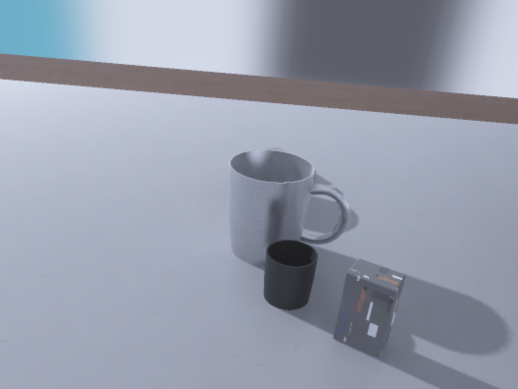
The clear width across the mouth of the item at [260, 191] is 77 mm.
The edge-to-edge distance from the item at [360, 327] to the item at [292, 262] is 35 mm.
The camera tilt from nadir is 65°.
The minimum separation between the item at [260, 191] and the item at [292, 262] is 20 mm.
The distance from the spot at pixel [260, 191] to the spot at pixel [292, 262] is 71 mm.
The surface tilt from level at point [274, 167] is 89°.
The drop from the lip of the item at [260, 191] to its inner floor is 87 mm.
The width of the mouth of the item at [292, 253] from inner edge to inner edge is 41 mm.
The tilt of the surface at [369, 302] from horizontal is 90°.
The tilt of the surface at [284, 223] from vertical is 4°.
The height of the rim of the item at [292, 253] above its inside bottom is 38 mm.
